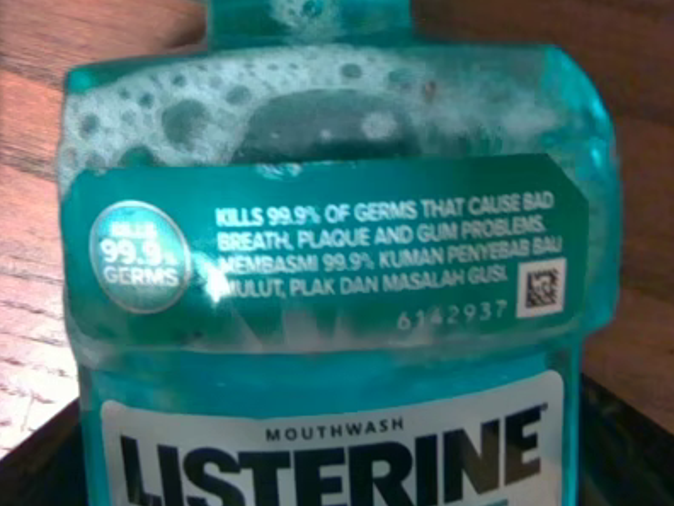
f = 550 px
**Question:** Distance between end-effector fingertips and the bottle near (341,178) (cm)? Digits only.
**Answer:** 5.6

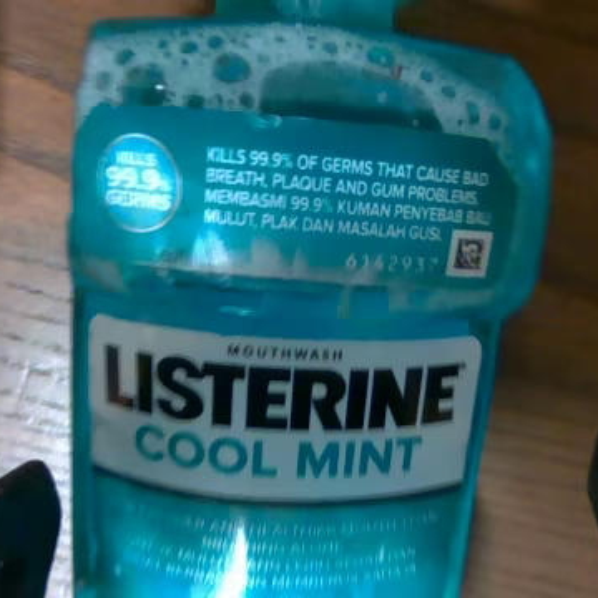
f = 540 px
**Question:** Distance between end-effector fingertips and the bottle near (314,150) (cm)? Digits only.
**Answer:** 6.0

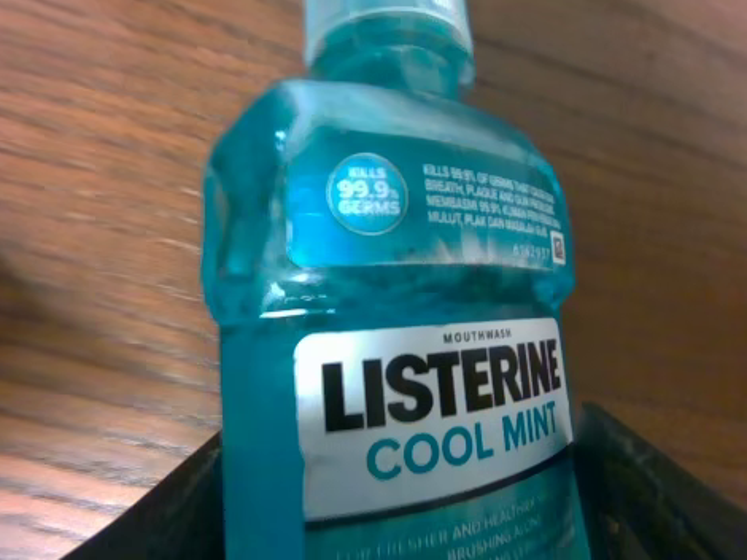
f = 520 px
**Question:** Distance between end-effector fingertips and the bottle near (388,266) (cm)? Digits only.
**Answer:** 4.5

